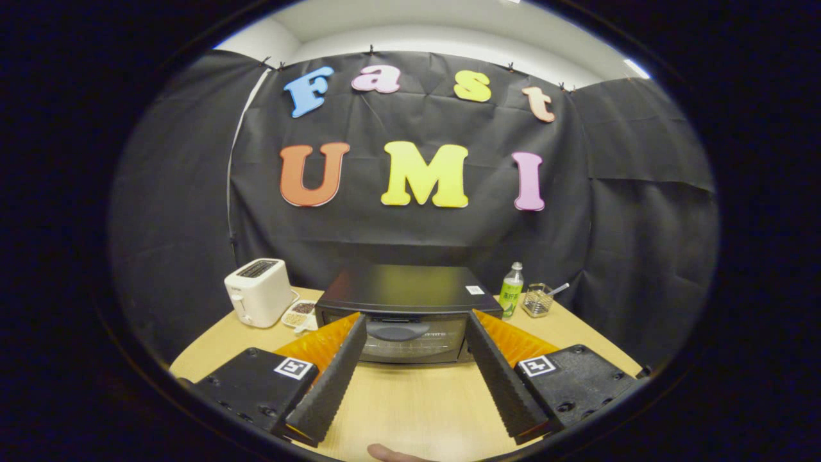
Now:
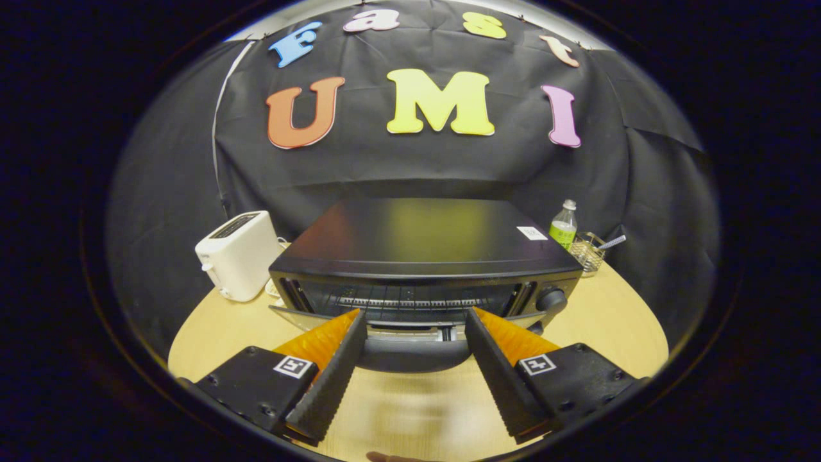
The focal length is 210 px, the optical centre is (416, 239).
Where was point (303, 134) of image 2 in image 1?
[312, 195]
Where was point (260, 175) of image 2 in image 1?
[271, 224]
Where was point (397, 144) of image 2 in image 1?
[389, 213]
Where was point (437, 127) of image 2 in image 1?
[421, 201]
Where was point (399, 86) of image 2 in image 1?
[393, 160]
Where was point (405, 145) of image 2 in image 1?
[394, 215]
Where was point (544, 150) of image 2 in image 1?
[511, 216]
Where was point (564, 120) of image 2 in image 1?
[529, 186]
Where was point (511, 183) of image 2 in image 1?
[479, 246]
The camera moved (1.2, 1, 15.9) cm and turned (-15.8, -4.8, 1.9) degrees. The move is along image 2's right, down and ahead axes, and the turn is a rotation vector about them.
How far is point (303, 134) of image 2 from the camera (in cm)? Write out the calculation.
In image 1: (312, 195)
Lens distortion: too large to triangulate
Depth ≈ 53.4 cm
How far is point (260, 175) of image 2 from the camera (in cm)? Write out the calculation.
In image 1: (271, 224)
Lens distortion: too large to triangulate
Depth ≈ 56.6 cm
